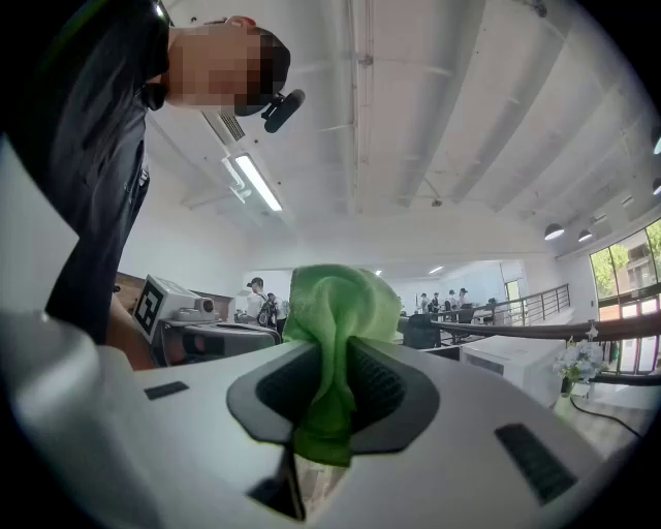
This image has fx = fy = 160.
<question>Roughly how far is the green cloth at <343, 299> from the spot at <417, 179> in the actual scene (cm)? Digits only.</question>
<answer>327.5</answer>
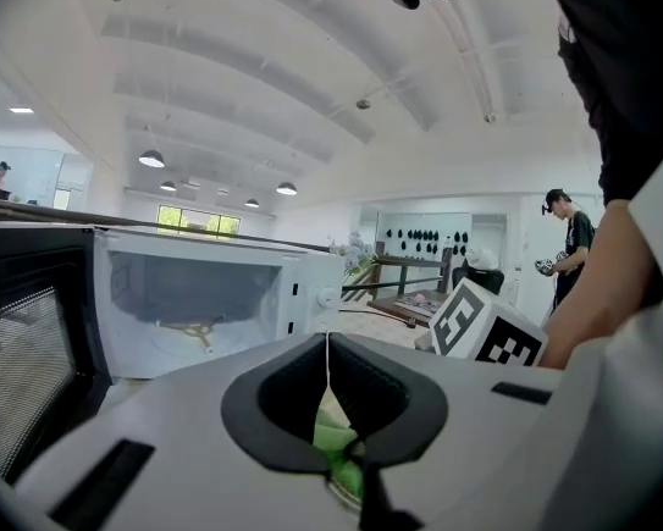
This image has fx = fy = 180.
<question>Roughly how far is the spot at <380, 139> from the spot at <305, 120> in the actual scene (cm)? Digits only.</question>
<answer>167.1</answer>
